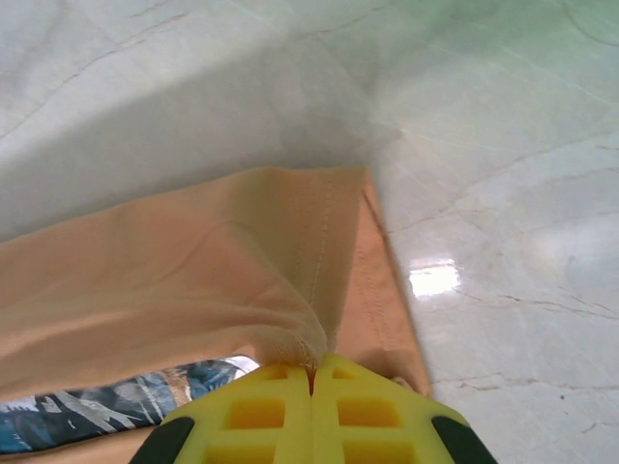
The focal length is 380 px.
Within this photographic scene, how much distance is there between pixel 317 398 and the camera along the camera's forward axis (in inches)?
2.71

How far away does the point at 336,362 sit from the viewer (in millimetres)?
84

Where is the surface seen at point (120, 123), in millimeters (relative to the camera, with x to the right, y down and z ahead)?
(-77, -46, 158)

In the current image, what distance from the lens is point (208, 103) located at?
153 mm

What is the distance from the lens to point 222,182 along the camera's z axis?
0.516ft

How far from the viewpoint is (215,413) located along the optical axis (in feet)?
0.212

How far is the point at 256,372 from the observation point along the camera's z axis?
8.0cm

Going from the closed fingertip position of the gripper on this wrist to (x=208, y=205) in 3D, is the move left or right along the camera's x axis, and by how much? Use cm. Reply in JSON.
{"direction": "left", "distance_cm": 4.2}

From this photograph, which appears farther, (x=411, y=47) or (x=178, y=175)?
(x=178, y=175)

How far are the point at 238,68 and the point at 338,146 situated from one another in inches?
1.96

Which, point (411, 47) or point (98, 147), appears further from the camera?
point (98, 147)

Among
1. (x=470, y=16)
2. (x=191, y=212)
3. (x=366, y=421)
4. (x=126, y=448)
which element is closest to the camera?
(x=366, y=421)

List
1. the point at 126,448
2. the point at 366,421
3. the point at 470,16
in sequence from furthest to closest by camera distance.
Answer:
the point at 126,448
the point at 470,16
the point at 366,421

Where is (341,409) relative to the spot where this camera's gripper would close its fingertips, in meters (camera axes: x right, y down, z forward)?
(0.005, -0.003, -0.024)

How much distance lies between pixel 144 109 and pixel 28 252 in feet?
0.306

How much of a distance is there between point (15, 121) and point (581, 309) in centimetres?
26.7

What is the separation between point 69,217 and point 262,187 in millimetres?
96

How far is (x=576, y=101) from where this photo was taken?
0.466 feet

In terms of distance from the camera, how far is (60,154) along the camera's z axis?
16.6 centimetres

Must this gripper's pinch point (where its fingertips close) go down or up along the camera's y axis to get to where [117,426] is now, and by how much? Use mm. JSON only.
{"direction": "down", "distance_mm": 81}

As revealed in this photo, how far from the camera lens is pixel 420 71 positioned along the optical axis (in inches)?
5.60

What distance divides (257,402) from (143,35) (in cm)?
14.2

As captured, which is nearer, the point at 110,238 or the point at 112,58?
the point at 112,58

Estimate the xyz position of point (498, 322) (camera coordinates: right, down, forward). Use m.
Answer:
(0.093, 0.043, 0.181)

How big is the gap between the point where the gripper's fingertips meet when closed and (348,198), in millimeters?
84

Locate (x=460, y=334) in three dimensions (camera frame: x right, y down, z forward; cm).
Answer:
(7.6, 5.0, 18.5)

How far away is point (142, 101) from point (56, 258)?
0.089 metres
